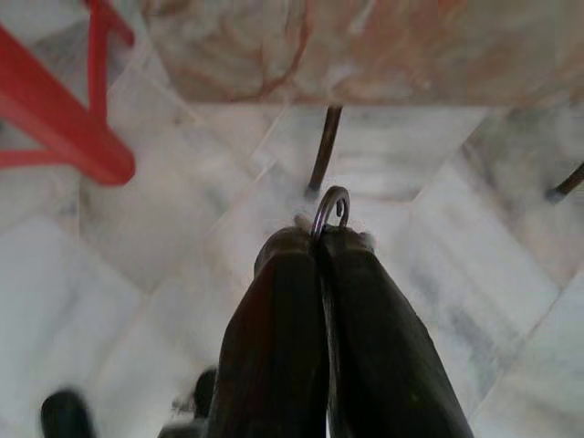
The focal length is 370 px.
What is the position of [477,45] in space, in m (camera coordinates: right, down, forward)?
(0.190, -0.170, 0.365)

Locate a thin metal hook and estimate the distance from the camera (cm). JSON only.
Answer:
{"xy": [330, 205], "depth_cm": 9.9}

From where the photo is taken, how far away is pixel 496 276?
2.297 ft

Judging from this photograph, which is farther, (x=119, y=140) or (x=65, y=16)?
(x=65, y=16)

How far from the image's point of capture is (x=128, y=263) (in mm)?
659

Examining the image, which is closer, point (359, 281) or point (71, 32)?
point (359, 281)

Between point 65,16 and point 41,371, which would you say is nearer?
point 41,371

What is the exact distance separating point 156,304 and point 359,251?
640 mm

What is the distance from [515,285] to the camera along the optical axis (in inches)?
27.50

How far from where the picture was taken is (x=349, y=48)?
0.367 m

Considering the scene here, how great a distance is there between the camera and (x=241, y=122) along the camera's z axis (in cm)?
72.6

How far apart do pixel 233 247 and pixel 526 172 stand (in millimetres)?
641

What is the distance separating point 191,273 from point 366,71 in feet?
1.482

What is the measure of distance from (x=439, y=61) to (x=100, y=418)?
2.362ft

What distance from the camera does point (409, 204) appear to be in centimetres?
71.9

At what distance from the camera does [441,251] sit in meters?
0.703

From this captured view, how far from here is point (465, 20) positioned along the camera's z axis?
33.3 cm

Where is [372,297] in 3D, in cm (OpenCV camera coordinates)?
(1.5, 1.5, 6.4)
